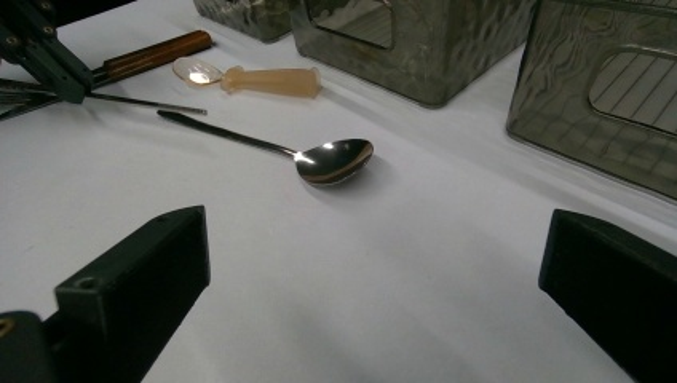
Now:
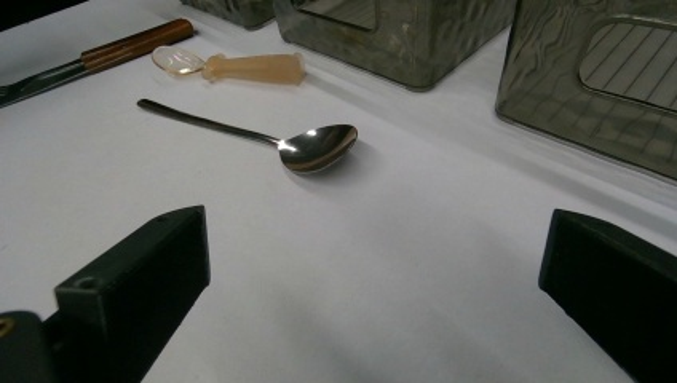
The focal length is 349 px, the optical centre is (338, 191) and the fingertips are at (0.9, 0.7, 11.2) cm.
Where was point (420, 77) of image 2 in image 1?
[433, 94]
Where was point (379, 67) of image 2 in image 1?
[392, 84]
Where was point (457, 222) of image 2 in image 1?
[467, 236]
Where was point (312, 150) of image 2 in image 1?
[329, 163]
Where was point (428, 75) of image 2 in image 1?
[441, 93]
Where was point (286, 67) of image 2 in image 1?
[302, 81]
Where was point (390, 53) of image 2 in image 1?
[404, 70]
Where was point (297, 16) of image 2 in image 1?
[314, 31]
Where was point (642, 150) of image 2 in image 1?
[649, 172]
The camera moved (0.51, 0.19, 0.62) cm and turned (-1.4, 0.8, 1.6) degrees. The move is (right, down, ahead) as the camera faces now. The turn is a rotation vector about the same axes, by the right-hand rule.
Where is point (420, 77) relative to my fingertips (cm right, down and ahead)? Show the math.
Same point in image 1: (433, 94)
Lens distortion: small
With the camera's turn undone = (433, 94) rotated by (1.4, -0.8, -1.6) degrees = (426, 83)
Parallax in x = 426 - 420 = 6 px, too small to triangulate
Depth ≈ 21.1 cm
Right of the camera = (x - centre x) × depth / focal length = (420 - 338) × 21.1 / 349 = 5.0 cm
Down from the camera = (y - centre y) × depth / focal length = (77 - 191) × 21.1 / 349 = -6.9 cm
Offset = (right, down, depth) - fingertips = (5.0, -6.9, 21.1) - (0.9, 0.7, 11.2) = (4.1, -7.6, 9.9) cm
Between the fingers? no
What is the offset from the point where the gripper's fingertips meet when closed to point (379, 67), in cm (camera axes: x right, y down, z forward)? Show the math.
Same point in image 1: (392, 84)
Lens distortion: small
With the camera's turn undone = (392, 84) rotated by (1.4, -0.8, -1.6) degrees = (384, 73)
Parallax in y = 73 - 67 = 6 px, too small to triangulate
Depth ≈ 22.8 cm
Right of the camera = (x - centre x) × depth / focal length = (379 - 338) × 22.8 / 349 = 2.7 cm
Down from the camera = (y - centre y) × depth / focal length = (67 - 191) × 22.8 / 349 = -8.1 cm
Offset = (right, down, depth) - fingertips = (2.7, -8.1, 22.8) - (0.9, 0.7, 11.2) = (1.8, -8.8, 11.6) cm
Between the fingers? no
